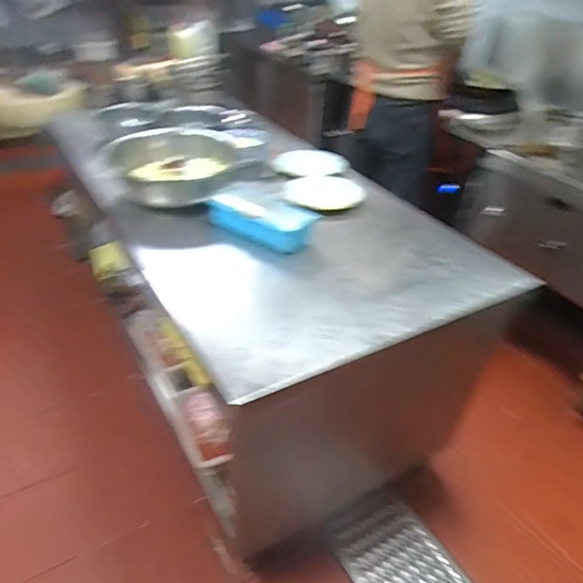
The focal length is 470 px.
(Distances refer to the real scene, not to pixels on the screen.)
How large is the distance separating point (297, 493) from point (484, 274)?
0.816 metres

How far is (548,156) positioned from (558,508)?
4.169 ft

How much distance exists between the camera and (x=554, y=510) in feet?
4.827

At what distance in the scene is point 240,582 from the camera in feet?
4.115

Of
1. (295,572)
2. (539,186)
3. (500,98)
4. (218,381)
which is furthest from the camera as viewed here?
(500,98)

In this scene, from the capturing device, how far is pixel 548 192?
1.845 metres

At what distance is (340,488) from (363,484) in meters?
0.075

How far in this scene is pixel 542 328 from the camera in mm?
1770

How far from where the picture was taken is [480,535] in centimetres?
147.1

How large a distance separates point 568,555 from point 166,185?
5.145ft

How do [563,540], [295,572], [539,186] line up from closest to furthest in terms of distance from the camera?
1. [295,572]
2. [563,540]
3. [539,186]

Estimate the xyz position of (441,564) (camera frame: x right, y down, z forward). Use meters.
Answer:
(0.432, 0.786, 1.338)

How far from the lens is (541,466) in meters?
1.566

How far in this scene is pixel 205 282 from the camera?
3.711ft

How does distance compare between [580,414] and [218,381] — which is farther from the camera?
[580,414]

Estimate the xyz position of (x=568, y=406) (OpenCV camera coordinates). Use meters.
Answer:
(0.972, 0.409, 1.692)

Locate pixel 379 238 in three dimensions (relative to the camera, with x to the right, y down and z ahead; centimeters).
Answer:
(24.2, -14.6, 133.9)

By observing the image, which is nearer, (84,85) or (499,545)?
(499,545)

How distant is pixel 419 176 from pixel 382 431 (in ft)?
3.549

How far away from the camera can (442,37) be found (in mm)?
1620

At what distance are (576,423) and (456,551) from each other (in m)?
0.623

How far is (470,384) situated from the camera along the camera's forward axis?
1.405 meters

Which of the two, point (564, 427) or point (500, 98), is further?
point (500, 98)
